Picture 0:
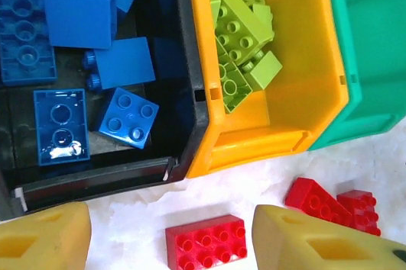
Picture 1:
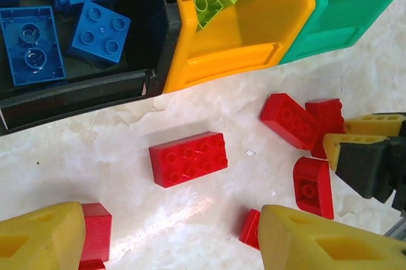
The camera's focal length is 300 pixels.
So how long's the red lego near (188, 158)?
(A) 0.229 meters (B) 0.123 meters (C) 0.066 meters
(C) 0.066 meters
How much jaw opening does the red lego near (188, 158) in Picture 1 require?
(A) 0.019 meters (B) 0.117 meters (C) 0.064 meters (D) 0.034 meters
(D) 0.034 meters
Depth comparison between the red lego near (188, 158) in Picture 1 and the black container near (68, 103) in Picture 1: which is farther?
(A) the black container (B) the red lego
(B) the red lego
